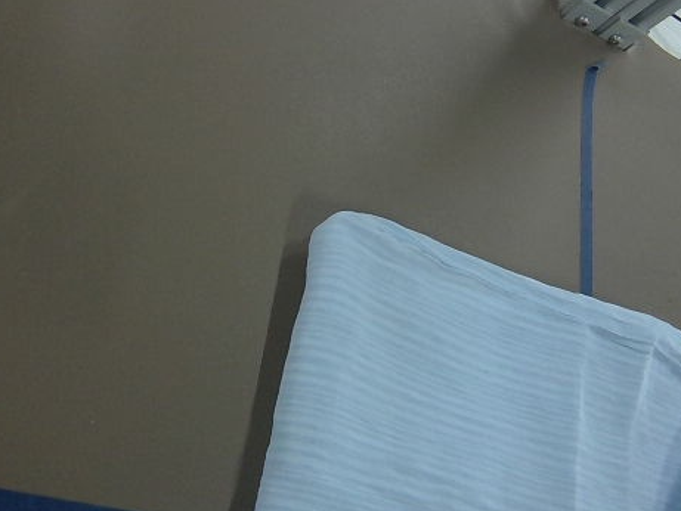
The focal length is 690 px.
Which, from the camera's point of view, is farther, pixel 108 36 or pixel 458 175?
pixel 458 175

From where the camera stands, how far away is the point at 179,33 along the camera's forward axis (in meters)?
0.350

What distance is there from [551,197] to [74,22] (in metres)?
0.293

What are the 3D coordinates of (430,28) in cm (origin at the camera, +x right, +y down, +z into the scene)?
(5.7, -14.4, 43.2)

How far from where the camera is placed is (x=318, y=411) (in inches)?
12.66

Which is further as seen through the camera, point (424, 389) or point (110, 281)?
point (424, 389)

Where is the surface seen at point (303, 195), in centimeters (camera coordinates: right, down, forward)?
(-1.9, -3.1, 35.5)

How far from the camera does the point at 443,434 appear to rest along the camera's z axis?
34.7 cm

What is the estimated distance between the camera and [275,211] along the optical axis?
0.345 metres

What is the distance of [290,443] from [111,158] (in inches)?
6.03

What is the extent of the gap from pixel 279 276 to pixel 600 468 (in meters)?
0.210

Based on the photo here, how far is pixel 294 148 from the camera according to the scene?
361 mm

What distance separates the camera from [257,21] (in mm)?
374

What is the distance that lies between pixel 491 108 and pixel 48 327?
11.47 inches

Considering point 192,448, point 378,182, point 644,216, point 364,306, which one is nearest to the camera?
point 192,448

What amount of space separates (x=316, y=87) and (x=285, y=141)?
4.1cm

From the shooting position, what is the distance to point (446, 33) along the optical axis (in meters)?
0.437

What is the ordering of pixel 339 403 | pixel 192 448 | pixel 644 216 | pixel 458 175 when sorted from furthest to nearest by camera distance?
pixel 644 216 → pixel 458 175 → pixel 339 403 → pixel 192 448

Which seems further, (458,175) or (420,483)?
(458,175)

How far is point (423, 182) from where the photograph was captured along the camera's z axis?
39.3cm

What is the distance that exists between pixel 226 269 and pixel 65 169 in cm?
8.4

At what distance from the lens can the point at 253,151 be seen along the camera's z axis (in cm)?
34.9

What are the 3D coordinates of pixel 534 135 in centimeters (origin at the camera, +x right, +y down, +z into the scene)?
(12.6, -7.8, 44.5)
